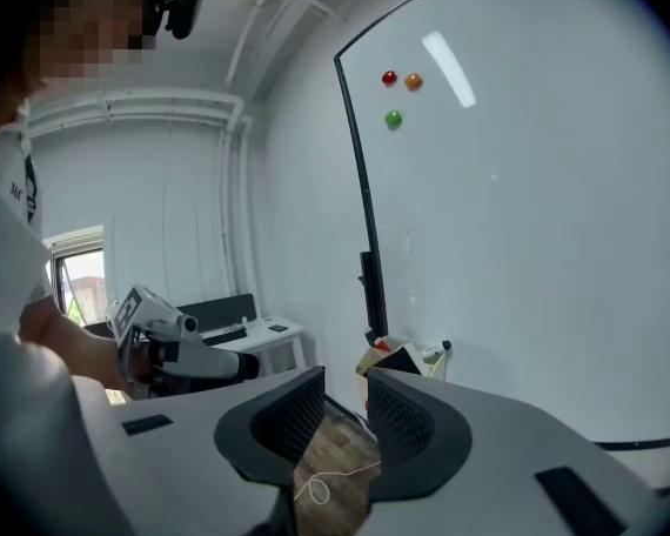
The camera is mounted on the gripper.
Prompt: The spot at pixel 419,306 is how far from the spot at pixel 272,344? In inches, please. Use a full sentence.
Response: Measured in 3D, the distance from the spot at pixel 272,344 to the spot at pixel 419,306 is 40.7 in.

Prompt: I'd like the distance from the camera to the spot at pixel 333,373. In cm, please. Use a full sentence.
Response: The spot at pixel 333,373 appears at a camera distance of 115.5 cm.

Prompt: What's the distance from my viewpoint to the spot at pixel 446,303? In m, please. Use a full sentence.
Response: From the lens, the spot at pixel 446,303 is about 0.227 m away.

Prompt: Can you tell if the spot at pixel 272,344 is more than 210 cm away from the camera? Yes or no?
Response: no

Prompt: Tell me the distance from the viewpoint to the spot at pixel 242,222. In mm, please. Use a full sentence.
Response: The z-distance from the camera to the spot at pixel 242,222 is 1549 mm.

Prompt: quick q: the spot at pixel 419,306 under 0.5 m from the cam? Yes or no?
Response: yes

